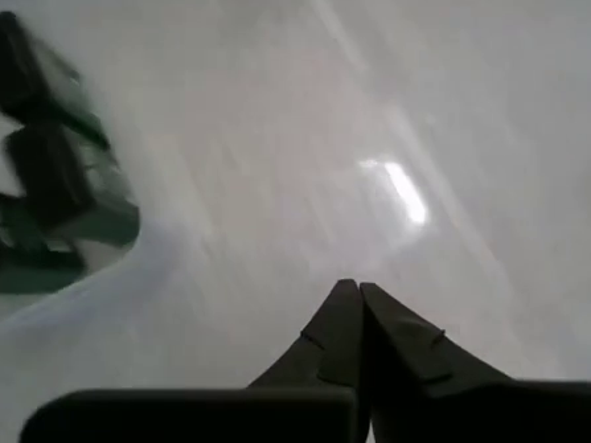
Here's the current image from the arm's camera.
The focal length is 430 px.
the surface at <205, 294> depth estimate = 30.1 cm
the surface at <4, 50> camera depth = 24.0 cm
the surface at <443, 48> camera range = 32.0 cm
